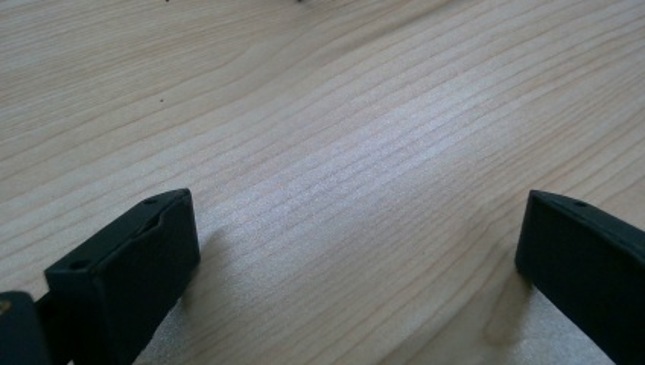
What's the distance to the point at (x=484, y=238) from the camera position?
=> Depth: 10.0 cm.
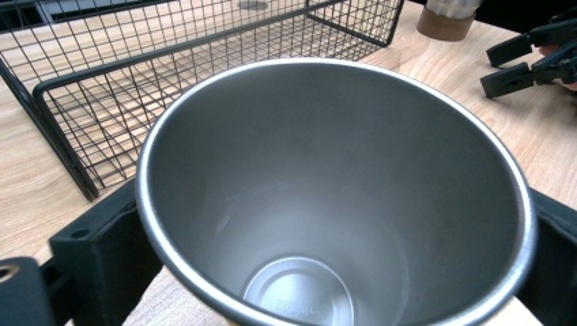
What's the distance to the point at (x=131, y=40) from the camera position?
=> Depth: 35.3 cm.
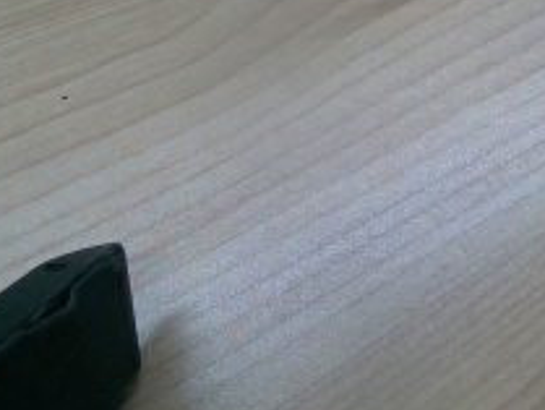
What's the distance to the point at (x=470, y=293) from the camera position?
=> Depth: 9.8 cm.
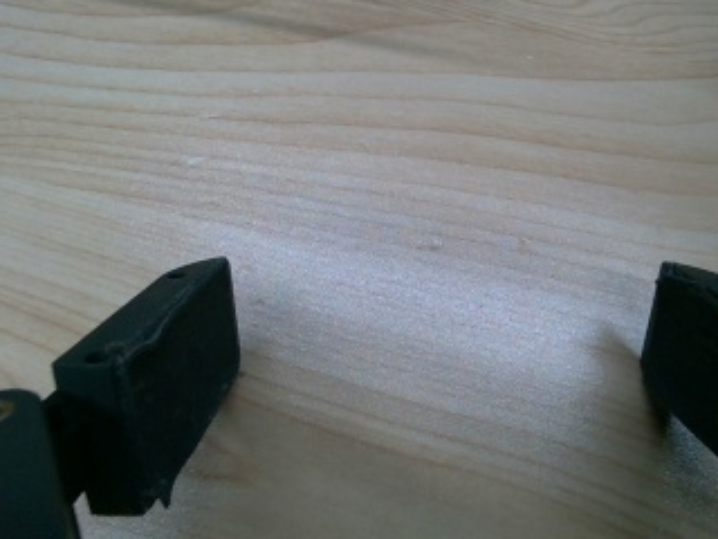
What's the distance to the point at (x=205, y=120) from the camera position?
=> Depth: 13.4 cm.
